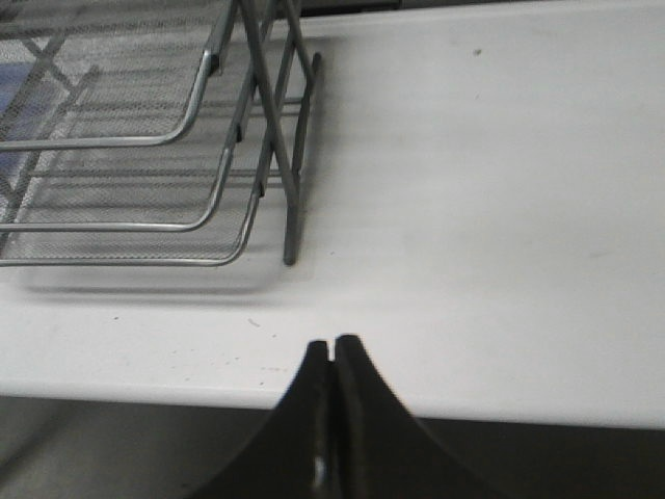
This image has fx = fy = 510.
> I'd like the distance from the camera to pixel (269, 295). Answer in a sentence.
Seen from the camera, pixel (269, 295) lies at a depth of 41.8 cm.
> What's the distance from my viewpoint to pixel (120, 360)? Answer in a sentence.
From where the picture was taken, pixel (120, 360) is about 40.4 cm away.
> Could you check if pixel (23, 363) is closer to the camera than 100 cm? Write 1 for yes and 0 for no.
1
